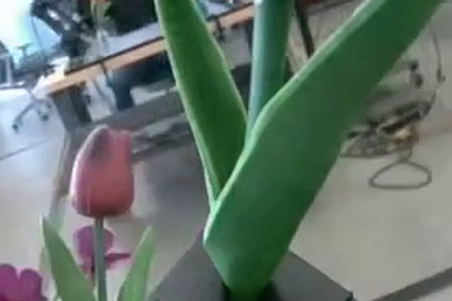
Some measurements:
From what you can see on screen, is the leaf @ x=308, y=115 up or down from the bloom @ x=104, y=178?
Up
Is the bloom too wide for a parallel gripper with a 6.7 cm stroke?
No
Looking at this image, is the bloom placed to the right or the left of the leaf?
Left
If a person carried the bloom to the leaf, would they be moving it farther from the camera or closer to the camera?
Closer
